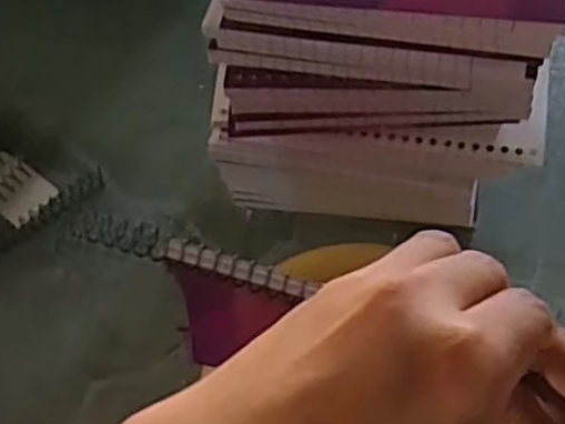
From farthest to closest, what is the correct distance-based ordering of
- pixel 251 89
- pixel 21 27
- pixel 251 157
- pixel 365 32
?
pixel 21 27
pixel 251 157
pixel 251 89
pixel 365 32

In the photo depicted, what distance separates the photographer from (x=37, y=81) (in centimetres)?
50.2

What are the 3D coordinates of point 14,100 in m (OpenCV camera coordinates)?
(-0.161, -0.067, 0.492)

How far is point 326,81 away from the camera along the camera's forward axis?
339 mm

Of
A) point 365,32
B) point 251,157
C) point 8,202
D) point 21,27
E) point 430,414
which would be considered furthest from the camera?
point 21,27

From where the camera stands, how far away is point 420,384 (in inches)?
7.36

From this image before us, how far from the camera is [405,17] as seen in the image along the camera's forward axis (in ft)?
1.004

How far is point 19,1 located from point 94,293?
0.749 ft

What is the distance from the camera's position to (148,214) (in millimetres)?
442

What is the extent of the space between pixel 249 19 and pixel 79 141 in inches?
7.38

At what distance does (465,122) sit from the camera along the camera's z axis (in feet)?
1.141

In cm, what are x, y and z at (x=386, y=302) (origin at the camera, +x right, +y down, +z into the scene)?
(2.6, 2.3, 19.5)

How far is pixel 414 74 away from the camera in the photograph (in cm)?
32.4

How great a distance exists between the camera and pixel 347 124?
0.355 meters

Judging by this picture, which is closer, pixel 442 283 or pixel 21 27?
pixel 442 283

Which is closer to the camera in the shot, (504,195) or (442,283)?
(442,283)

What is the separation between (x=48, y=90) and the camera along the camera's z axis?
49.9 centimetres

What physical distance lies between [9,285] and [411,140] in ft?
0.738

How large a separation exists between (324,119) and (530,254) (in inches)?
5.46

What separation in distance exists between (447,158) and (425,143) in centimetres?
1.2

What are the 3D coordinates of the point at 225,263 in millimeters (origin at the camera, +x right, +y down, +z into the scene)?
(-21, 20, 298)

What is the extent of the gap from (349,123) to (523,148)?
78 mm
